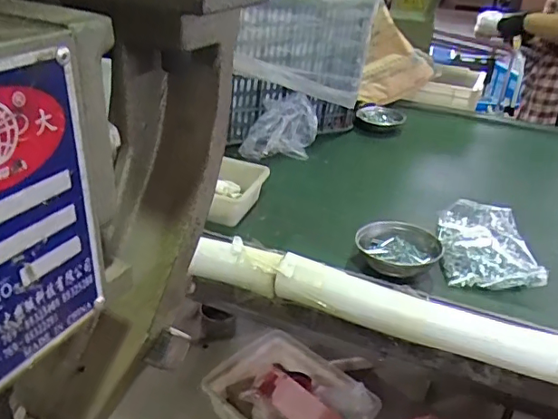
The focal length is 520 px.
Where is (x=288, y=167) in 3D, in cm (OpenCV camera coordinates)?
(2.4, -10.4, 129.5)

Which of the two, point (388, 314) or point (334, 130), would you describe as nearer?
point (388, 314)

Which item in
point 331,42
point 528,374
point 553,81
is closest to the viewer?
point 528,374

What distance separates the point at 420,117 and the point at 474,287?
994mm

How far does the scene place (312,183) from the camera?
1290mm

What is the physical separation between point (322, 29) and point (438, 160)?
1.835 feet

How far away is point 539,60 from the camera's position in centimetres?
231.3

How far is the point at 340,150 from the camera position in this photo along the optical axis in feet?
4.839

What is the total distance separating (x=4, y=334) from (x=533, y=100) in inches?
104.10

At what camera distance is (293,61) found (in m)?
1.351

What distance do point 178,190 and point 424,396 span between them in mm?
1835

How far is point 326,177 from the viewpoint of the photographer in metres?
1.372

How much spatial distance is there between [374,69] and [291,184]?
0.745 meters

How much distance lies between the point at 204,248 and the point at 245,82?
0.534 metres

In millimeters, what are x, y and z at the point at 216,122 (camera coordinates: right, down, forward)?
(-31, -43, 258)

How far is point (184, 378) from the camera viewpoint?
193.9 cm

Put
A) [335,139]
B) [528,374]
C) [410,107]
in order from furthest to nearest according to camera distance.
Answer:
[410,107]
[335,139]
[528,374]

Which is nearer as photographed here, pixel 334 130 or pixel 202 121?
pixel 202 121

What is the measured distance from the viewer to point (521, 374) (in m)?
0.819

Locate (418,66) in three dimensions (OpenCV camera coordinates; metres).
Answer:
(0.503, -0.513, 1.880)

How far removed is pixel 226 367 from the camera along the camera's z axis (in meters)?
1.737

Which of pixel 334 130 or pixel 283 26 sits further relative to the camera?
pixel 334 130

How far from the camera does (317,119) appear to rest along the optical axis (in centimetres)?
148.4
